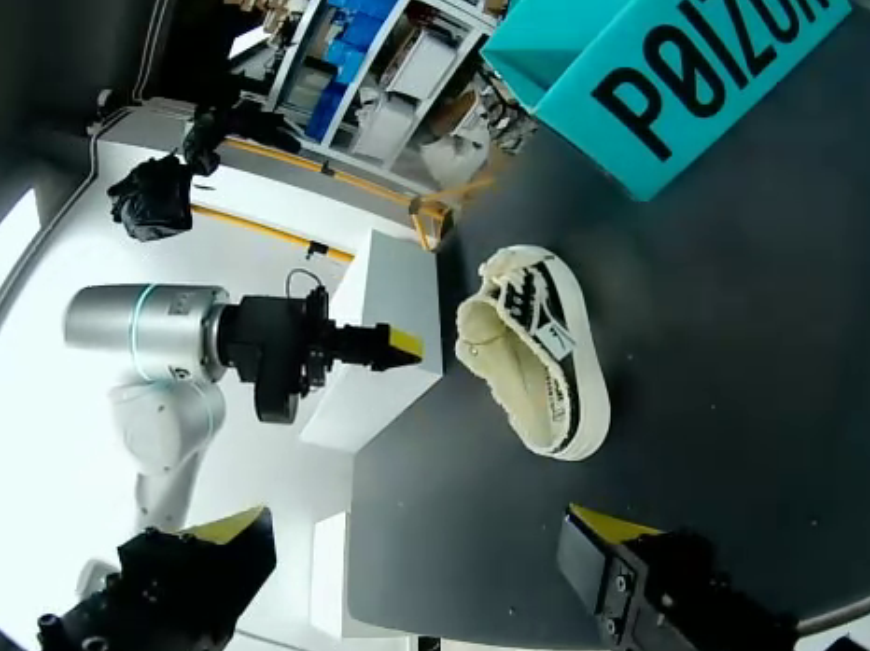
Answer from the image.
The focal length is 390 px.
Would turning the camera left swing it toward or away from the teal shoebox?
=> Away from.
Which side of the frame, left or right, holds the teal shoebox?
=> Right.
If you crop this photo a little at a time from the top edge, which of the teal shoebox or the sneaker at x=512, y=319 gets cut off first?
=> The teal shoebox.
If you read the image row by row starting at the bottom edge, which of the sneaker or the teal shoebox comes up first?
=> The sneaker.
